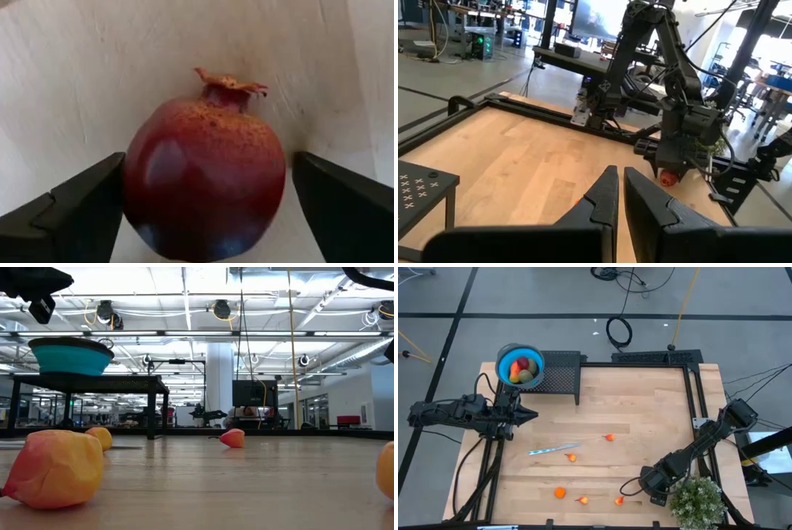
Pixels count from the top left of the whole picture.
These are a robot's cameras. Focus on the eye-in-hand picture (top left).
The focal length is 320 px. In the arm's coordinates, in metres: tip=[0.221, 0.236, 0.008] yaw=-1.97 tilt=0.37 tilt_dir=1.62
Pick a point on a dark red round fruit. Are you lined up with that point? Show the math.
Dark red round fruit: at (203, 189)
Spot straight below the gripper: (208, 163)
Offset right in the image ≈ 0.005 m
Offset up in the image ≈ 0.012 m (as if seen from straight overhead; perspective puts the point's pixel below the landing spot)
Image right, in the arm's axes = (cos(yaw), sin(yaw)) = (cos(-1.97), sin(-1.97)) = (-0.389, -0.921)
Image up, in the arm's axes = (-sin(yaw), cos(yaw)) = (0.921, -0.389)
Move = offset right * image right + offset up * image up = 0.005 * (-0.389, -0.921) + 0.012 * (0.921, -0.389) = (0.009, -0.009) m
New position = tip + move = (0.221, 0.236) + (0.009, -0.009) = (0.230, 0.227) m
Length of the move = sqrt(0.009^2 + (-0.009)^2) = 0.013 m
Lined up (within 0.02 m)? 0.013 < 0.02, so yes
